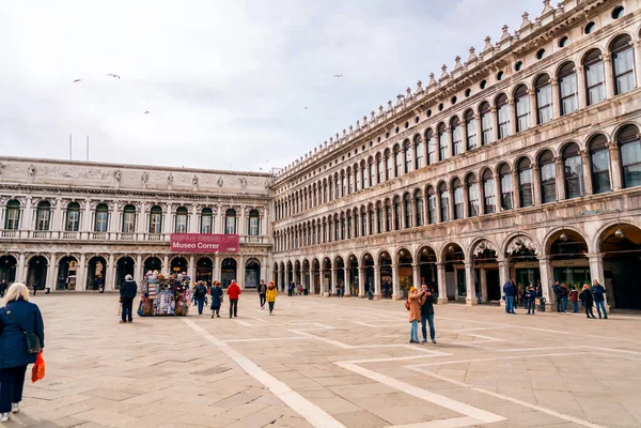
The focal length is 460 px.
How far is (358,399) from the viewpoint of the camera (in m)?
6.52

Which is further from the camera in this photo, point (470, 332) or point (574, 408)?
point (470, 332)

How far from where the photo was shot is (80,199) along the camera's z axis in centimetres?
5591

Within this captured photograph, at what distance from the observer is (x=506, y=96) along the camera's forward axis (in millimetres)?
25938

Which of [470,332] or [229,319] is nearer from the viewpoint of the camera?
[470,332]

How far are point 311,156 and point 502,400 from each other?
45.0m

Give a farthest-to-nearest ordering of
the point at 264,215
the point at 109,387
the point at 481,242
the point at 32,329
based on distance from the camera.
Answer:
the point at 264,215
the point at 481,242
the point at 109,387
the point at 32,329

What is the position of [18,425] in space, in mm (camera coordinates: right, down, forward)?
(-3593, 2512, 5449)

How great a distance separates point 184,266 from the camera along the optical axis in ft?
197

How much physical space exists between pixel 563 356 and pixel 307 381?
611cm

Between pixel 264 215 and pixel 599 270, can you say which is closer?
pixel 599 270

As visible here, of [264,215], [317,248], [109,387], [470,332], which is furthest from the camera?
[264,215]

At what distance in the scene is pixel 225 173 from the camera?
2504 inches

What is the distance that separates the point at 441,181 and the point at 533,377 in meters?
23.3

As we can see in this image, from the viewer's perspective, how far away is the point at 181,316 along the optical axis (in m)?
20.8

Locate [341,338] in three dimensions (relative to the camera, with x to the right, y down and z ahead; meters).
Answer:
(0.59, 3.54, 13.02)

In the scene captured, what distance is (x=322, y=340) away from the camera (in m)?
12.5

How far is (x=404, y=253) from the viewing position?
34.5 meters

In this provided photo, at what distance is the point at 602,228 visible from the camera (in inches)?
795

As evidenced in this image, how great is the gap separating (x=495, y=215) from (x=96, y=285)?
49.5m

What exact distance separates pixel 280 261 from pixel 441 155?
32.2 meters

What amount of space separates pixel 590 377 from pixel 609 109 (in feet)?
54.4

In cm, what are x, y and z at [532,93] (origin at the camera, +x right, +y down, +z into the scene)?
(1127, -639, 2433)
